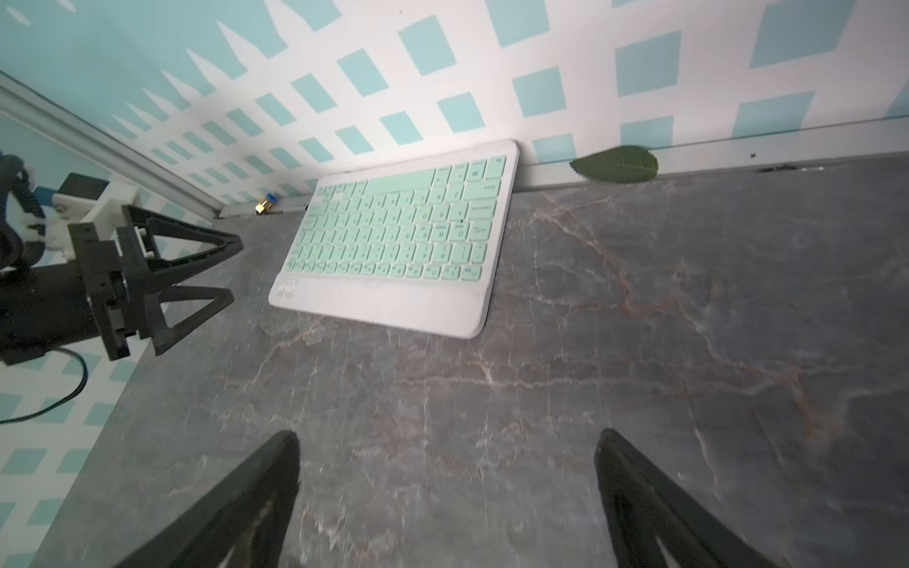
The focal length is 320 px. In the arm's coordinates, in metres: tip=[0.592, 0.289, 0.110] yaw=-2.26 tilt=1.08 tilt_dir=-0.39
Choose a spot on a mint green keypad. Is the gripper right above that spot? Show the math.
Mint green keypad: at (405, 226)
Where the gripper would land: (532, 467)
Error right in the picture ≈ -0.090 m
Error up in the picture ≈ 0.177 m
Picture right, in the arm's axes = (cos(yaw), sin(yaw)) = (cos(-2.26), sin(-2.26)) = (-0.636, -0.772)
Picture up, in the arm's axes = (-sin(yaw), cos(yaw)) = (0.772, -0.636)
Move = error right × picture right + error up × picture up = -0.090 × (-0.636, -0.772) + 0.177 × (0.772, -0.636) = (0.194, -0.043) m
Goal = tip + move = (0.592, 0.289) + (0.194, -0.043) = (0.786, 0.246) m
Length of the move = √(0.194² + (-0.043)²) = 0.199 m
Lined up (within 0.02 m)? 0.199 ≥ 0.02, so no
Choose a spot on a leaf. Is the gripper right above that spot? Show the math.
Leaf: at (623, 164)
Where the gripper would land: (532, 467)
Error right in the picture ≈ 0.084 m
Error up in the picture ≈ 0.173 m
Picture right, in the arm's axes = (cos(yaw), sin(yaw)) = (cos(-2.26), sin(-2.26)) = (-0.636, -0.772)
Picture up, in the arm's axes = (-sin(yaw), cos(yaw)) = (0.772, -0.636)
Move = error right × picture right + error up × picture up = 0.084 × (-0.636, -0.772) + 0.173 × (0.772, -0.636) = (0.080, -0.175) m
Goal = tip + move = (0.592, 0.289) + (0.080, -0.175) = (0.672, 0.114) m
Length of the move = √(0.080² + (-0.175)²) = 0.192 m
Lined up (within 0.02 m)? 0.192 ≥ 0.02, so no
